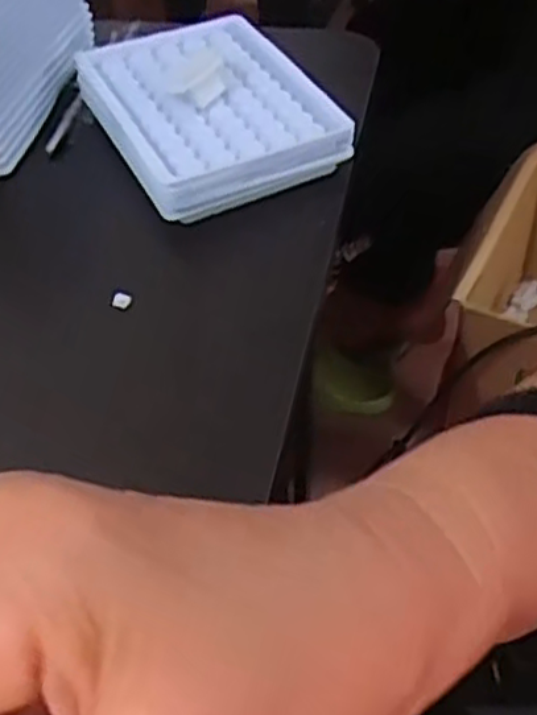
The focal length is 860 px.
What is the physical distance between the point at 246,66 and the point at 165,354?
0.16 metres

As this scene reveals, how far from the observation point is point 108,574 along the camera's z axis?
0.427ft

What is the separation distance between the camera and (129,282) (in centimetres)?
45.8

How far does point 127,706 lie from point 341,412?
3.661 ft

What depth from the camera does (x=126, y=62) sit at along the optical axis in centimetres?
45.1

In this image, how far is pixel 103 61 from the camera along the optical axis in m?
0.45

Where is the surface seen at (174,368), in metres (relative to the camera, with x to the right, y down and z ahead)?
(-0.053, 0.006, 0.482)

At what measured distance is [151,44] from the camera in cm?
45.9

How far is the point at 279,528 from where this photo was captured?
0.15 m

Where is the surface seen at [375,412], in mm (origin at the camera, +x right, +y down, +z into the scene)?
(154, 80, 1245)

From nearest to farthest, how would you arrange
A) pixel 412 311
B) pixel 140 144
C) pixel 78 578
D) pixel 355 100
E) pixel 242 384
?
1. pixel 78 578
2. pixel 140 144
3. pixel 242 384
4. pixel 355 100
5. pixel 412 311

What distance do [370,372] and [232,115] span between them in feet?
3.06

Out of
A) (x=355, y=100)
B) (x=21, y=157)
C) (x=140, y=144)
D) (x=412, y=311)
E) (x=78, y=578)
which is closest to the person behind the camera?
(x=78, y=578)

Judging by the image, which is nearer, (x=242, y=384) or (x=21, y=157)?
(x=21, y=157)

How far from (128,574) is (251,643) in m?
0.02

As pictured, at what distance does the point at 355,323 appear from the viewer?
1.30m

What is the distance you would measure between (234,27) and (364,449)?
2.840 ft

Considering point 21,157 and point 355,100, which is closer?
point 21,157

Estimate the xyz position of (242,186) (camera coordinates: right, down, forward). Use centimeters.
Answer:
(-1.2, -7.7, 39.1)

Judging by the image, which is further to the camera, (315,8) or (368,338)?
(368,338)

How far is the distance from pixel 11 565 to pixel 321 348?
1.17 meters

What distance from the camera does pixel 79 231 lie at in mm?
448

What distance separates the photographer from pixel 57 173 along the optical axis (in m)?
0.44
